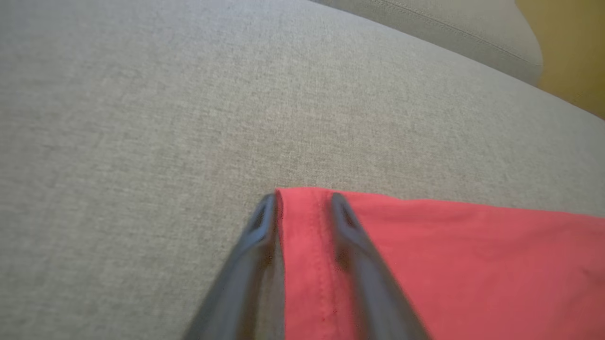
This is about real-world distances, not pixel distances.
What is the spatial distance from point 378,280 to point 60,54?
0.175 m

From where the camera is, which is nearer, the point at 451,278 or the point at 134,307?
the point at 134,307

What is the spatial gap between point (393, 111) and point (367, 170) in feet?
0.171

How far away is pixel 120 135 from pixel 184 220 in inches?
1.90

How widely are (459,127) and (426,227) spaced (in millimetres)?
88

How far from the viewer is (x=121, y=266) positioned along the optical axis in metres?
0.077

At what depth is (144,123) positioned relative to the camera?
0.102m

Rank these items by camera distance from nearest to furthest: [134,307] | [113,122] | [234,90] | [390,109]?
[134,307], [113,122], [234,90], [390,109]

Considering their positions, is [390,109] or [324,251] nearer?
[324,251]

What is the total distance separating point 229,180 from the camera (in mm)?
99

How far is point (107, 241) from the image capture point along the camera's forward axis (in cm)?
7.9

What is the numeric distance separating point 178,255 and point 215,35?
12.9cm

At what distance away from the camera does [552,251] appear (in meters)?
0.123

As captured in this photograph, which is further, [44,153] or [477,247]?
[477,247]

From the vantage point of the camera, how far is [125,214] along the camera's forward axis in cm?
8.4

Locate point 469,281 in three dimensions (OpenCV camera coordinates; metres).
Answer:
(0.076, 0.047, 0.103)

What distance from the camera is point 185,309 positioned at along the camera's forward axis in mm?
77

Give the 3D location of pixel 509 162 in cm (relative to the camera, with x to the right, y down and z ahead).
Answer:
(14.3, -1.2, 15.5)

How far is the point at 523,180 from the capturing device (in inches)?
5.91

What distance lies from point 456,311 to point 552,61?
66.3 centimetres

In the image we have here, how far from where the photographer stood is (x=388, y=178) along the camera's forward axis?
0.121 meters

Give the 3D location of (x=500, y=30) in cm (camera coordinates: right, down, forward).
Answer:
(34.7, -26.1, 38.4)

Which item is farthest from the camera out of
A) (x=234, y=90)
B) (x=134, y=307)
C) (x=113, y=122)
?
(x=234, y=90)
